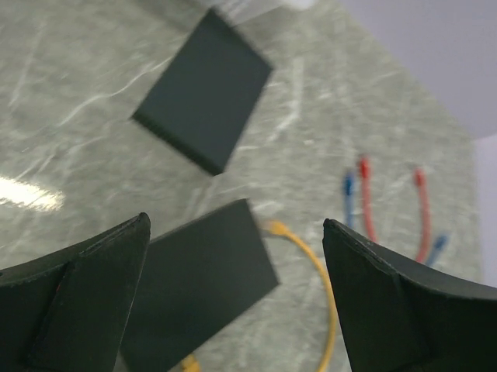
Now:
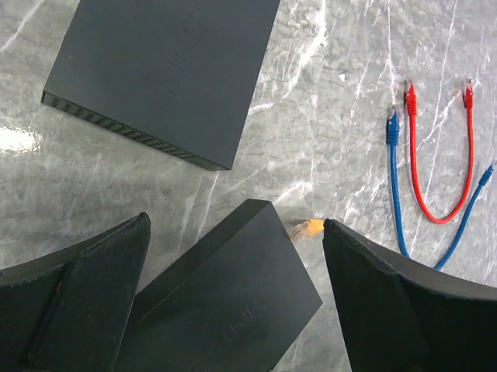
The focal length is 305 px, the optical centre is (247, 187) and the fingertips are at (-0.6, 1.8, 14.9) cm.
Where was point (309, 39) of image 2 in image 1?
[285, 115]
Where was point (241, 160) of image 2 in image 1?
[232, 176]
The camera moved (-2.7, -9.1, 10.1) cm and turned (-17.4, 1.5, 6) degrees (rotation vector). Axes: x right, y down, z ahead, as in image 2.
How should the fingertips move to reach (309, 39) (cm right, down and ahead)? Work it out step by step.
Same point in image 1: (285, 115)
Lens distortion: small
With the camera's turn undone = (285, 115) rotated by (17.4, -1.5, -6) degrees = (267, 3)
Shift in x = 267 − 309 = -42 px
Pixels from centre = 267 − 247 = 20 px
Depth = (focal length × move right − pixels from centre × move ahead) ÷ shift = (305 × (-2.7) − 20 × 10.1) ÷ (-42) = (-823.5 − 202) ÷ (-42) = -1025.5 ÷ (-42) = 24.4 cm
Right of the camera ≈ 5.0 cm
Down from the camera ≈ -12.1 cm
From the fingertips = (right, down, depth) − fingertips = (5.0, -12.1, 24.4) − (-0.6, 1.8, 14.9) = (5.6, -13.9, 9.5) cm
Would the fingertips close on that exact spot? no
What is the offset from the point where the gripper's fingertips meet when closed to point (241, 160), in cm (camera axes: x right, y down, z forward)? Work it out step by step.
Same point in image 1: (232, 176)
Lens distortion: small
With the camera's turn undone = (232, 176) rotated by (17.4, -1.5, -6) degrees = (217, 81)
Shift in y = 81 − 160 = -79 px
Pixels from centre = 81 − 187 = -106 px
Depth = (focal length × move down − pixels from centre × move ahead) ÷ shift = (305 × (-9.1) − (-106) × 10.1) ÷ (-79) = (-2775.5 − (-1070.6)) ÷ (-79) = -1704.9 ÷ (-79) = 21.6 cm
Right of the camera = (x − centre x) × depth ÷ focal length = (241 − 247) × 21.6 ÷ 305 = -0.4 cm
Down from the camera = (y − centre y) × depth ÷ focal length = (160 − 187) × 21.6 ÷ 305 = -1.9 cm
From the fingertips = (right, down, depth) − fingertips = (-0.4, -1.9, 21.6) − (-0.6, 1.8, 14.9) = (0.2, -3.7, 6.7) cm
Would the fingertips close on that exact spot? no
